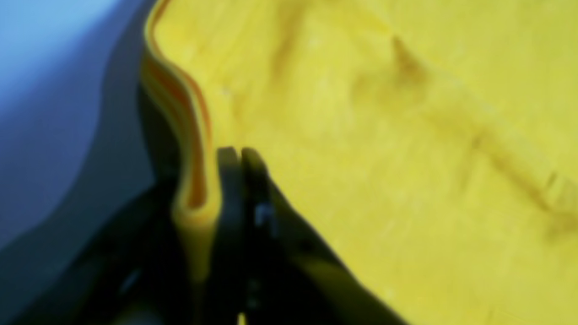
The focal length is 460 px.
From where this photo was taken, how far away is the point at [80, 272]? (Unit: inches) ~3 inches
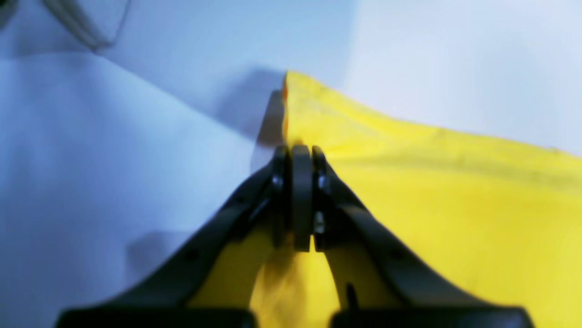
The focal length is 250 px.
From where this photo was taken, how far away is the point at [413, 241]? (Unit: inches) ~6 inches
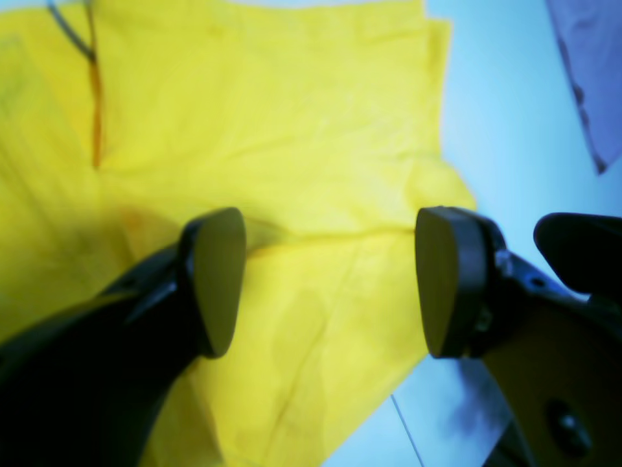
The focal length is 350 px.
From where this photo was taken, how far away is the point at [519, 65]? (Unit: inches) ~14 inches
